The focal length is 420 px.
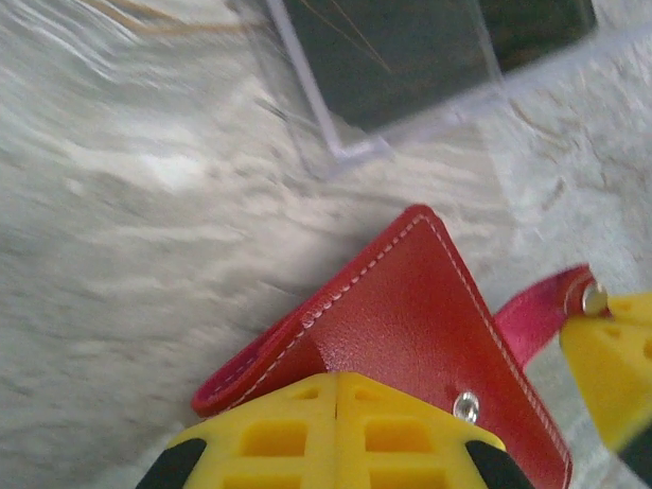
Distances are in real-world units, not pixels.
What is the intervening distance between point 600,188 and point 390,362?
17.1 cm

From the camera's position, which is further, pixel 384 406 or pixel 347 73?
pixel 347 73

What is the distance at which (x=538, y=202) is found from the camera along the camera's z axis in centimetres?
17.1

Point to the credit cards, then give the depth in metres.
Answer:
(408, 40), 0.090 metres

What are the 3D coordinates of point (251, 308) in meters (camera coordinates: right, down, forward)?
(-0.017, 0.015, 0.097)

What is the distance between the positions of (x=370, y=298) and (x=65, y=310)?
0.204 ft

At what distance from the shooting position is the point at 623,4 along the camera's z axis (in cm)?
24.1

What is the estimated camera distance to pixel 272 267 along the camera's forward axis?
0.330 feet

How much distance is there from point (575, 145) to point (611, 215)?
0.149 ft

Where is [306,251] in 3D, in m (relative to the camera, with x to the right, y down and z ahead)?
(-0.005, 0.002, 0.106)

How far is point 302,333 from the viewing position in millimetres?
89

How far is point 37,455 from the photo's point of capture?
72mm

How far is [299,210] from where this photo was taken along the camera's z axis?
10.6cm

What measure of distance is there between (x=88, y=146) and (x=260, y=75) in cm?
4.4

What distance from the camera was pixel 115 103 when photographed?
8.3 centimetres

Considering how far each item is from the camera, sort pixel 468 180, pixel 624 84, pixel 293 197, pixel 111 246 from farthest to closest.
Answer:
pixel 624 84, pixel 468 180, pixel 293 197, pixel 111 246

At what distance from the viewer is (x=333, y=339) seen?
3.63 inches

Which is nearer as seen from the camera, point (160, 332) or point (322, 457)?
point (322, 457)
